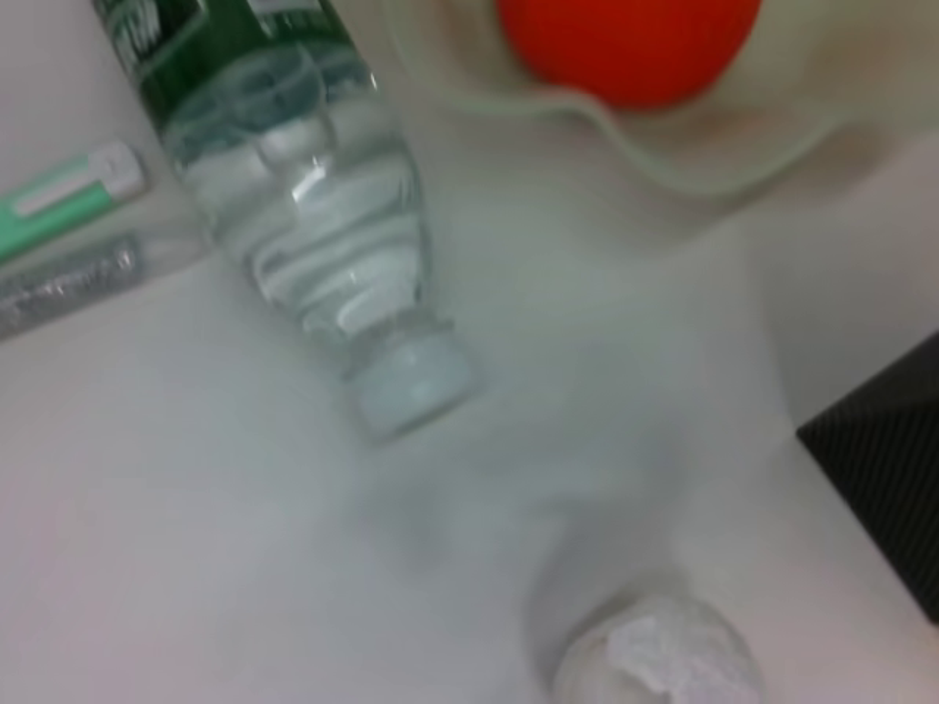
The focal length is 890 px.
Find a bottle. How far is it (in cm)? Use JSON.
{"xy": [275, 123], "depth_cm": 21.9}
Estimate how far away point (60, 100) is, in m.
0.273
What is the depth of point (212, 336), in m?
0.263
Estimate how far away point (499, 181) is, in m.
0.282
